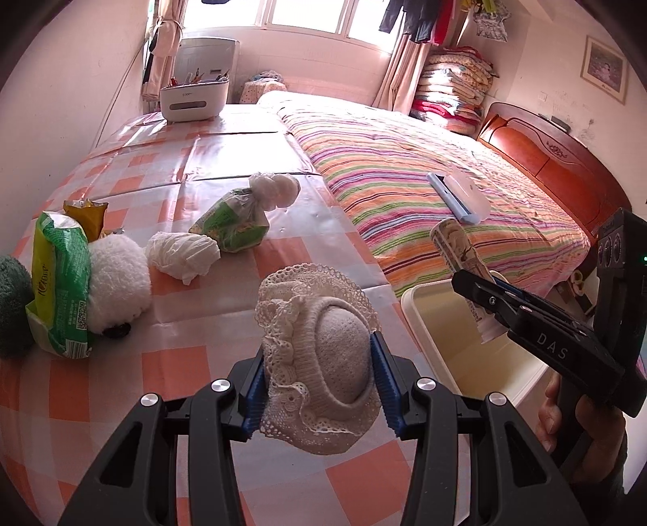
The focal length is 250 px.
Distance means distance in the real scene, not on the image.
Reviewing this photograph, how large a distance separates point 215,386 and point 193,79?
85.4 centimetres

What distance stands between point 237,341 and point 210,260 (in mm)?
67

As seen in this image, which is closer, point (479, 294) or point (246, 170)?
point (479, 294)

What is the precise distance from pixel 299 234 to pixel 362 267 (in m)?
0.080

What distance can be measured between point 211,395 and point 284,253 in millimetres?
197

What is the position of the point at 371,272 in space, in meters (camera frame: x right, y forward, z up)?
(0.051, 0.261, 0.003)

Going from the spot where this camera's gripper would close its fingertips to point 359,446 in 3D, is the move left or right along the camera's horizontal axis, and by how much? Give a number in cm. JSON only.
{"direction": "right", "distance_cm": 2.5}

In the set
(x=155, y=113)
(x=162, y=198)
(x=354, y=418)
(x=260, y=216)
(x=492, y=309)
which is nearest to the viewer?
(x=354, y=418)

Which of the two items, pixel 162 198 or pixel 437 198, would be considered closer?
pixel 162 198

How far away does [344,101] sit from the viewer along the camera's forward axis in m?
1.120

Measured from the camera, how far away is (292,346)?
91 mm

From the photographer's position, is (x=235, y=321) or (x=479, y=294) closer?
(x=479, y=294)

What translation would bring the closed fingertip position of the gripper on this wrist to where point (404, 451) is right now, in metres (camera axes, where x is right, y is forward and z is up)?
(0.059, 0.010, -0.094)

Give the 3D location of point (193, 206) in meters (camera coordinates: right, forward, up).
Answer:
(-0.166, 0.281, 0.087)

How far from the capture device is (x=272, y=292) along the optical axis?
109 millimetres

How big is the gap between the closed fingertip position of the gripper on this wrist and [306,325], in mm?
39

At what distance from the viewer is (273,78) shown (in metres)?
1.741

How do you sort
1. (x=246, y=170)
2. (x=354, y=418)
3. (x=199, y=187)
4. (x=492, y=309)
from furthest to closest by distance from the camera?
(x=246, y=170) > (x=199, y=187) > (x=492, y=309) > (x=354, y=418)

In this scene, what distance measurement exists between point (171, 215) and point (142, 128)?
546mm

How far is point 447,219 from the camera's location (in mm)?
182

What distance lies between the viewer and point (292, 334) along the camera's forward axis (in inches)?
3.71

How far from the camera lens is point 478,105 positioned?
1.785m

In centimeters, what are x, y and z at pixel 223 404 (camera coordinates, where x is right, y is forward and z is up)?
(-3.2, 6.8, -4.2)

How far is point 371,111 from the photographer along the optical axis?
1077mm

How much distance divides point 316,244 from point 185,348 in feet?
0.566

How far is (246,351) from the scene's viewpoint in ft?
0.576

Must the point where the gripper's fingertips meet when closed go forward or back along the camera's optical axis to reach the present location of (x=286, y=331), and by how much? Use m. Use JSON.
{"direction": "back", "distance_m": 0.036}
